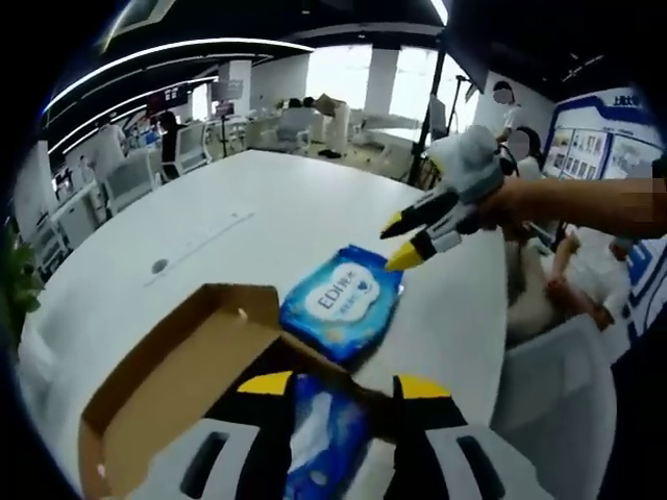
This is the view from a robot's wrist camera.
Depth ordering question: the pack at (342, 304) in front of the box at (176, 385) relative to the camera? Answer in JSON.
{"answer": false}

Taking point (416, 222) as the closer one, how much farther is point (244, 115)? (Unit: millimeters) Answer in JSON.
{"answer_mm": 2345}

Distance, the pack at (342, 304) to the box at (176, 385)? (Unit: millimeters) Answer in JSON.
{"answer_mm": 214}

